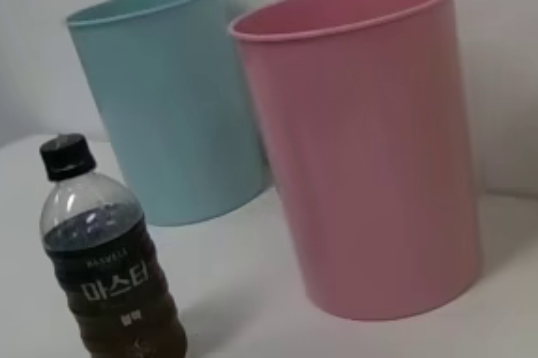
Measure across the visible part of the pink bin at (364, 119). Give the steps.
Actual size ≈ 14.1 cm
Edges: (272, 163), (467, 139)
Apparent size = sqrt((467 - 272)^2 + (163 - 139)^2) = 196 px
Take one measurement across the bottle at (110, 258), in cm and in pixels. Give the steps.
Actual size ≈ 6.6 cm
Edges: (56, 277), (152, 244)
Apparent size = sqrt((152 - 56)^2 + (277 - 244)^2) = 102 px
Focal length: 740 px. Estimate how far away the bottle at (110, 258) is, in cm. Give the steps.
Distance from the camera = focal length * actual size / apparent size = 740 * 6.6 / 102 = 47.9 cm
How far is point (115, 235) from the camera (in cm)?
48.3
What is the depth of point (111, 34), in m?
0.68
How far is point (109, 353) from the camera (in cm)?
51.2
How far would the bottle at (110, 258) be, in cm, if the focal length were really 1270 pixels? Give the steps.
Distance from the camera = focal length * actual size / apparent size = 1270 * 6.6 / 102 = 82.2 cm
